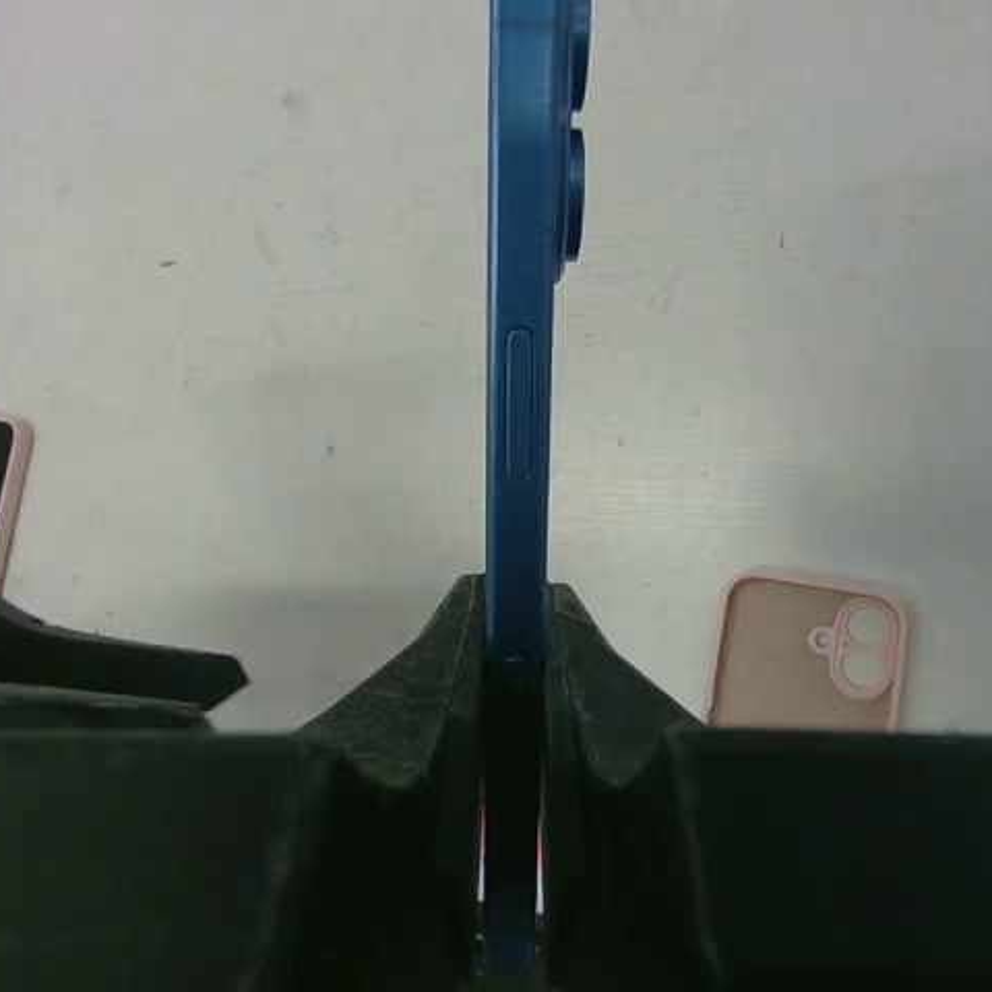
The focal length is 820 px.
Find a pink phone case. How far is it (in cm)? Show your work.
Position in the image: (813, 649)
Edge pixels: (718, 645), (903, 663)
Apparent size = sqrt((903 - 718)^2 + (663 - 645)^2) = 186 px
Physical size: about 7.4 cm
Depth = focal length * physical size / apparent size = 820 * 7.4 / 186 = 32.6 cm
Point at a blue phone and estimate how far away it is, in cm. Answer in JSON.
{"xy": [538, 36], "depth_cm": 8.1}
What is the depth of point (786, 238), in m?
0.363
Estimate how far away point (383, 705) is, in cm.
8.6
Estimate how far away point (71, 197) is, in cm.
54.7
